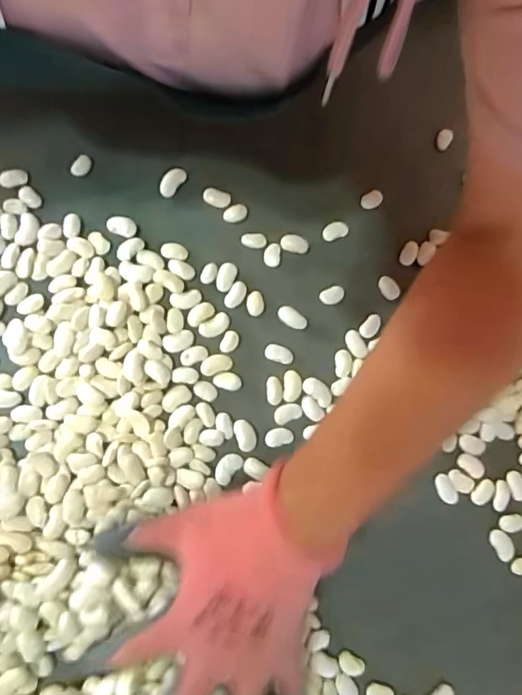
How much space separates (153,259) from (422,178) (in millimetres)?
229

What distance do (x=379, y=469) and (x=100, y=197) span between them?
28.3 centimetres

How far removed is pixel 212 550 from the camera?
0.31 m

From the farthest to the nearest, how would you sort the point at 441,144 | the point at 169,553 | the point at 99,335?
the point at 441,144, the point at 99,335, the point at 169,553

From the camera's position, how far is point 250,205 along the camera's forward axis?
404 mm

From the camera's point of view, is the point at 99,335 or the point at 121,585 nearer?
the point at 121,585

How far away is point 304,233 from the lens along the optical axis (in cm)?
40.2

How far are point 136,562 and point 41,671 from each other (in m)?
0.09

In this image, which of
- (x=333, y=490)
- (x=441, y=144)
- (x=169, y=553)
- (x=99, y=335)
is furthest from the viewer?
(x=441, y=144)

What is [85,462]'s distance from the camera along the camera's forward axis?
356mm

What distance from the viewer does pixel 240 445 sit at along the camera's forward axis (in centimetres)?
37.0

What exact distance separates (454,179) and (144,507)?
13.81 inches

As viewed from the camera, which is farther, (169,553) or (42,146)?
(42,146)

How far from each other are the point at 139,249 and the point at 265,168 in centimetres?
12.7

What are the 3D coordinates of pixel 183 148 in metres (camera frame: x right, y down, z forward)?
(-0.061, -0.158, 0.406)

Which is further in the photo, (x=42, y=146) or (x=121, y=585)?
(x=42, y=146)

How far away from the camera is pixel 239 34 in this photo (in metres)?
0.23

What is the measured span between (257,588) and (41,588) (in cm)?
14.0

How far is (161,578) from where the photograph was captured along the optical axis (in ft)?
1.12

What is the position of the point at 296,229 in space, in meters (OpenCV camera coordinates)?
(0.028, -0.093, 0.403)

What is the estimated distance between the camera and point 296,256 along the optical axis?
399 millimetres

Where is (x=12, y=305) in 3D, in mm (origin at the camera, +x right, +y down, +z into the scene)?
(-178, -30, 373)

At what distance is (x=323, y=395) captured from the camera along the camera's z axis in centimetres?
38.1
